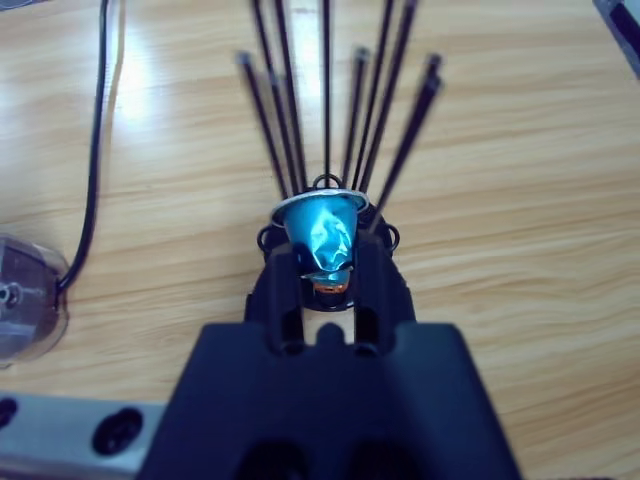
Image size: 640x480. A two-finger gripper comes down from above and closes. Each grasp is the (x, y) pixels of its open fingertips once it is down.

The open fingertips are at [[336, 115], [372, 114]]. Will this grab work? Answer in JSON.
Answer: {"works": false, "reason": "blocked"}

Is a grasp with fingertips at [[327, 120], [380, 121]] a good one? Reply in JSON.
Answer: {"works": false, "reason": "blocked"}

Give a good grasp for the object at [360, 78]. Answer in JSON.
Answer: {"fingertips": [[338, 105], [371, 95]]}

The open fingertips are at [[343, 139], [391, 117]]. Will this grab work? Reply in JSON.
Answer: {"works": true}

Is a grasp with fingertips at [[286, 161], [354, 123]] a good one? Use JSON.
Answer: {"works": false, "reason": "finger_hits_object"}

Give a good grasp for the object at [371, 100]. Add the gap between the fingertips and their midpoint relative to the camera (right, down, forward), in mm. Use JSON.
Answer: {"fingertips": [[335, 143], [396, 100]], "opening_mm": 72, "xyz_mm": [34, -116, 259]}

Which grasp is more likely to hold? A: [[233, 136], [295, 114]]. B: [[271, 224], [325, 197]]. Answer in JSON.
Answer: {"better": "A", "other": "slips"}

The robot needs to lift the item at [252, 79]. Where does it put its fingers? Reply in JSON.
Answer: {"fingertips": [[250, 136], [283, 128]]}

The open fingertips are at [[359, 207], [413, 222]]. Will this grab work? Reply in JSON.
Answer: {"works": false, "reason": "misses"}

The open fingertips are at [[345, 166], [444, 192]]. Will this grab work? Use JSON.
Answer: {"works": true}

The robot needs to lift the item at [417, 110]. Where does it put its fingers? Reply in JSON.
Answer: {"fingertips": [[370, 141], [432, 162]]}

